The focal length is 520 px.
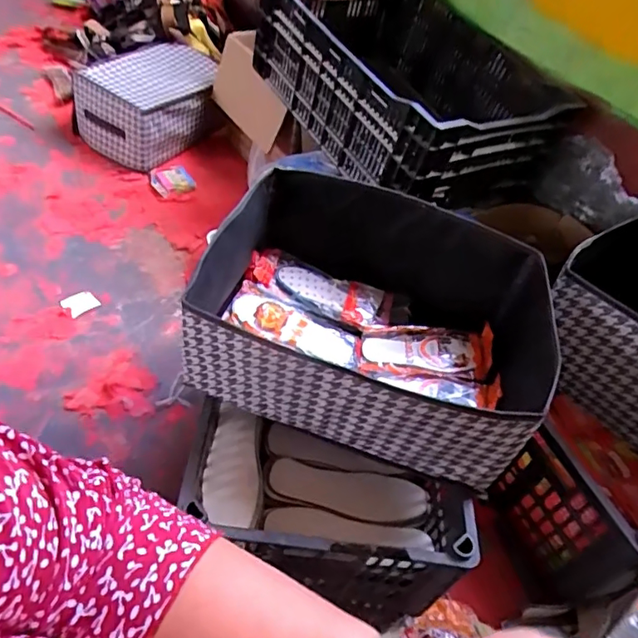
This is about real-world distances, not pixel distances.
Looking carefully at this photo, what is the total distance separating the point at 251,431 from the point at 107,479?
0.416m

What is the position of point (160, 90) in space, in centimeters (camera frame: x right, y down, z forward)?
(-42.7, -61.7, 141.5)

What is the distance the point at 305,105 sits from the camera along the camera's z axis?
110.5 cm

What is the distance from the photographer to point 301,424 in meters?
0.649

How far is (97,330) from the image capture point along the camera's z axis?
1099 millimetres

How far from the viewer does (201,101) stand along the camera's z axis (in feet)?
4.869

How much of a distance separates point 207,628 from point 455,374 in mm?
574

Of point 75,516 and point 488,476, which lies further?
point 488,476

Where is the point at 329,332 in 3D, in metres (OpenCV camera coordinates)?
(0.016, 0.021, 0.790)

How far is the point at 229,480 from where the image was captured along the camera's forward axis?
65.1 centimetres

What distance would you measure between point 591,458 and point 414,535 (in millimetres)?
455

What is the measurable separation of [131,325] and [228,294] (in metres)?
0.451

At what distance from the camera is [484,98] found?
1.198 m

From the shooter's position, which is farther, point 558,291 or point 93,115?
point 93,115

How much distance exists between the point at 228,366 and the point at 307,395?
0.315ft

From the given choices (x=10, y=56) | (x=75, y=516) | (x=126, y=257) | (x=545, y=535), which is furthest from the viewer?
(x=10, y=56)

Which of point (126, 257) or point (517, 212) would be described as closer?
point (517, 212)

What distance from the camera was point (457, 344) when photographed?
80.0 cm

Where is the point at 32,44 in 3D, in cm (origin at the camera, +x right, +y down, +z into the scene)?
(-120.8, -115.9, 221.5)

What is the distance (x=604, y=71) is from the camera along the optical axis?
102.3 centimetres

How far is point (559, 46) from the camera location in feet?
3.378

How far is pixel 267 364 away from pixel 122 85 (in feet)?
4.113

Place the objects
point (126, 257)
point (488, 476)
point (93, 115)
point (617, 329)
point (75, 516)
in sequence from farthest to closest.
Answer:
point (93, 115)
point (126, 257)
point (617, 329)
point (488, 476)
point (75, 516)
